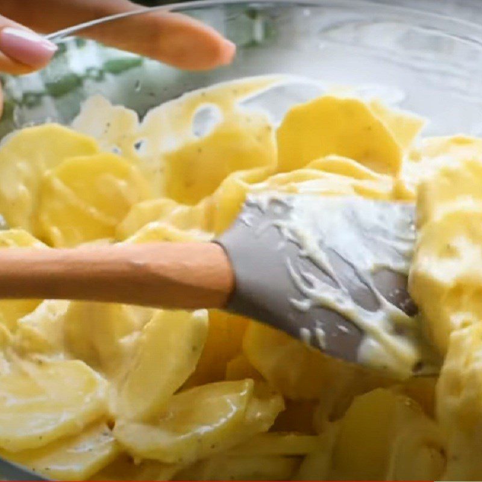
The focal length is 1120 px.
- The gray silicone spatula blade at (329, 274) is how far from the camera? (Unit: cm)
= 33.5
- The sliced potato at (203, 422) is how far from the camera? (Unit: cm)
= 33.1
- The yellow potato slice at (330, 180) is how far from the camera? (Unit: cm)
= 38.4
